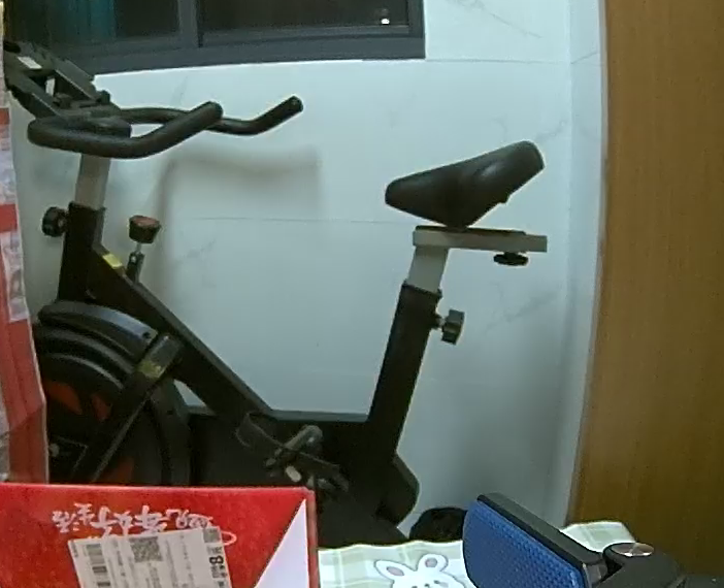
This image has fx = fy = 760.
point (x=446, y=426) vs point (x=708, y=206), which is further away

point (x=446, y=426)

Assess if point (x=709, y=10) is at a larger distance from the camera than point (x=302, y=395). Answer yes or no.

no

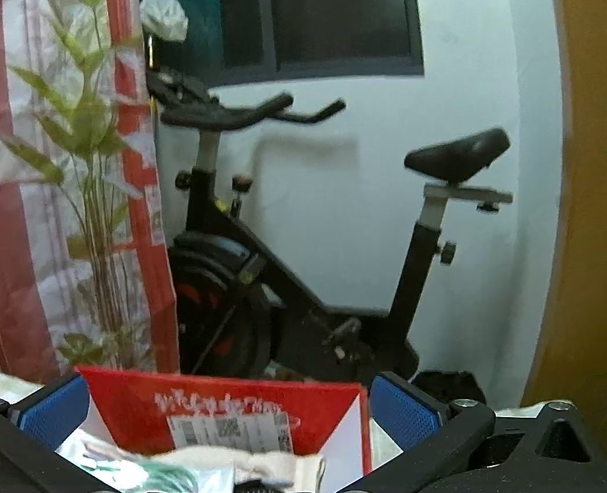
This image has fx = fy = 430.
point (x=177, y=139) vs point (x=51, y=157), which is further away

point (x=177, y=139)

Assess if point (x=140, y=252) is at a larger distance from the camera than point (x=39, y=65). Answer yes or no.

yes

